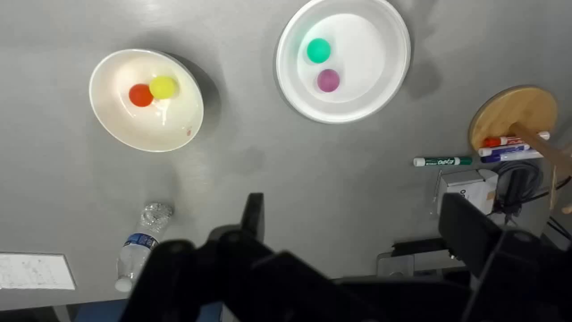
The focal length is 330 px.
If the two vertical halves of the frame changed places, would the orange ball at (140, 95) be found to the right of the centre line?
yes
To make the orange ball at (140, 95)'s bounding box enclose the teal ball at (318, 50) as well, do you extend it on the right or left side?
right
